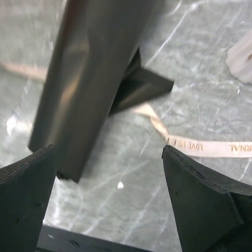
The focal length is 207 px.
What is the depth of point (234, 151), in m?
0.329
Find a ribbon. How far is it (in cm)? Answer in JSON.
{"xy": [223, 148], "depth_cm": 32.8}
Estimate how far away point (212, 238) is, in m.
0.074
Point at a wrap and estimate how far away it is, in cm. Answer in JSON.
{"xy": [94, 73], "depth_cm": 25.4}
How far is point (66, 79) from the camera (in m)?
0.251
